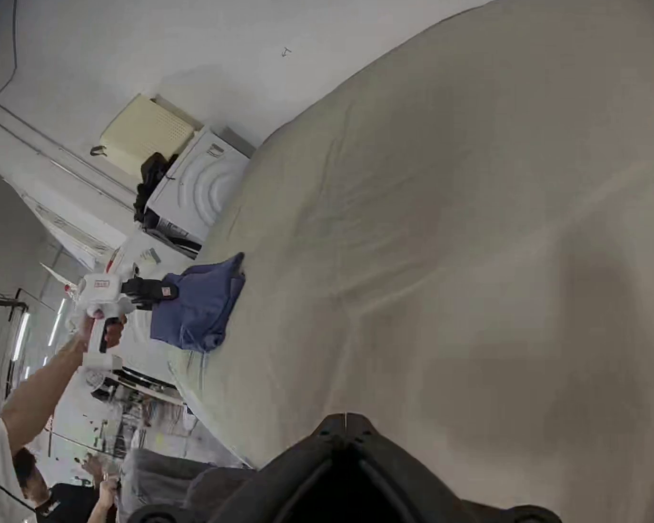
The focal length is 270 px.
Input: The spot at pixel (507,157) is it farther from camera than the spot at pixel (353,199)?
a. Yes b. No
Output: b. No
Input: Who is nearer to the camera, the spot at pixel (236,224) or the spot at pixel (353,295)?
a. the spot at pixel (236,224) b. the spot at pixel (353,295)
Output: b. the spot at pixel (353,295)
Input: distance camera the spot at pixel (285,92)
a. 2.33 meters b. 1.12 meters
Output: b. 1.12 meters
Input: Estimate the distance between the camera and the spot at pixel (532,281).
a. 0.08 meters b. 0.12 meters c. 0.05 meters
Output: b. 0.12 meters
